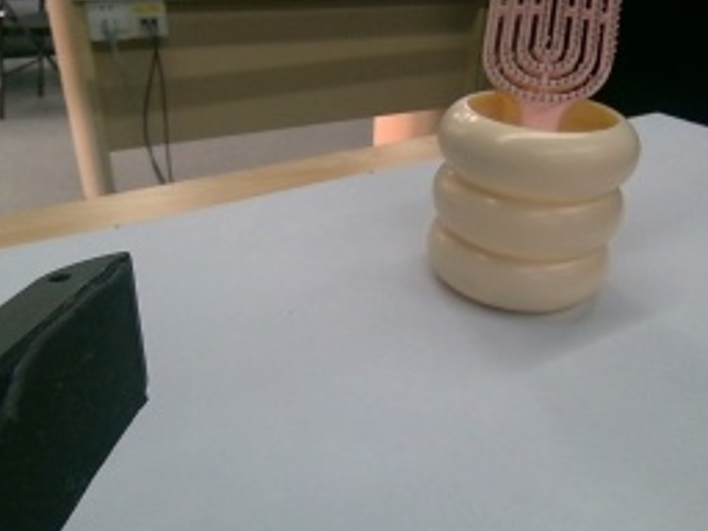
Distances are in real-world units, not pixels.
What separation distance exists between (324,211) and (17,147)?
8.589ft

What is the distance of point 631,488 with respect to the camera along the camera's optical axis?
223 millimetres

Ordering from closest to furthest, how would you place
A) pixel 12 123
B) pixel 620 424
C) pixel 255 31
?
pixel 620 424, pixel 255 31, pixel 12 123

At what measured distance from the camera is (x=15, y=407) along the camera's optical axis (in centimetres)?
6.5

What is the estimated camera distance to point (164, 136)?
1.57 metres

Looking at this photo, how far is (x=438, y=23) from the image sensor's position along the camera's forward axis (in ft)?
6.02

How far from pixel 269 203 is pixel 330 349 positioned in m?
0.18

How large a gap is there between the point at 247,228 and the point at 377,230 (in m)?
0.09

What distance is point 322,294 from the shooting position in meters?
0.34

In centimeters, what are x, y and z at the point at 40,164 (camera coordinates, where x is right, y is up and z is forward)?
(-125.4, 40.4, 243.1)

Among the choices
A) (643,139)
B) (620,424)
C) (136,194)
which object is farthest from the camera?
(643,139)

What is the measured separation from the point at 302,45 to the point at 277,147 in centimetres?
97.3

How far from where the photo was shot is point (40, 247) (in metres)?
0.37

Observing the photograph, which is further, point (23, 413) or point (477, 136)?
point (477, 136)

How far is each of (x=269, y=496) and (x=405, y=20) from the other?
1771 mm

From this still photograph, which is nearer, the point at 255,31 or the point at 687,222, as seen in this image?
the point at 687,222

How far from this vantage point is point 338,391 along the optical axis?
26.7 centimetres

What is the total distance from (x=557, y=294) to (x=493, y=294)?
33 mm

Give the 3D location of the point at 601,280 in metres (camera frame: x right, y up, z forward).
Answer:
(0.137, -0.008, 0.327)

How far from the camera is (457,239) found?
1.057 feet

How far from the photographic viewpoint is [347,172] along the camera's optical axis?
54.5cm

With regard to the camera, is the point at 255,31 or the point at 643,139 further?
the point at 255,31

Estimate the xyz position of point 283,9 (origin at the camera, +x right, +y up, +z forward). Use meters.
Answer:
(-0.186, 0.679, 1.593)
